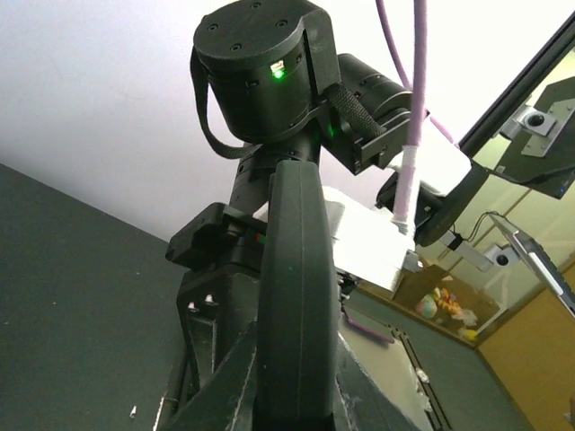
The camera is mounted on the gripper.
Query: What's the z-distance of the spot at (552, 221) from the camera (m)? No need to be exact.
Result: Around 2.81 meters.
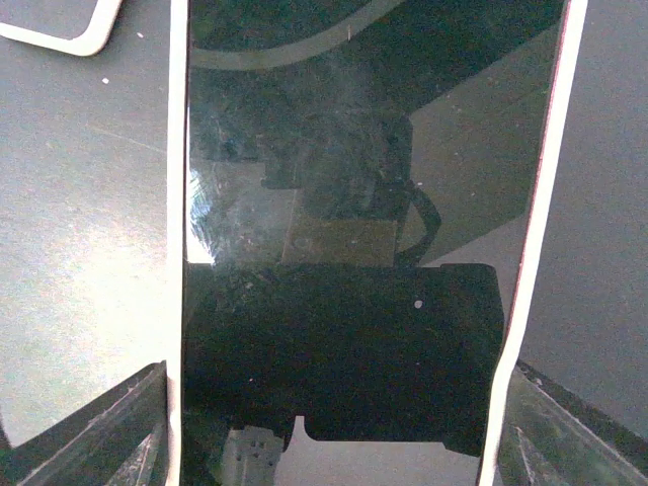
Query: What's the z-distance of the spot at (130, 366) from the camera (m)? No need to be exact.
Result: Around 0.20 meters.
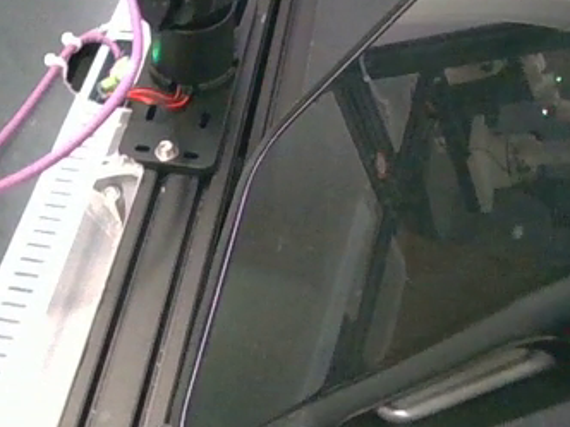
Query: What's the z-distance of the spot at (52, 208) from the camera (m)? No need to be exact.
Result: Around 0.45 meters.
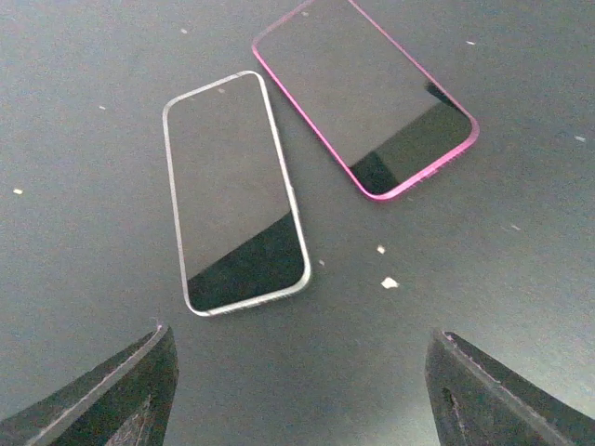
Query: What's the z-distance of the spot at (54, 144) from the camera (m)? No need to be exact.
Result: Around 0.27 meters.
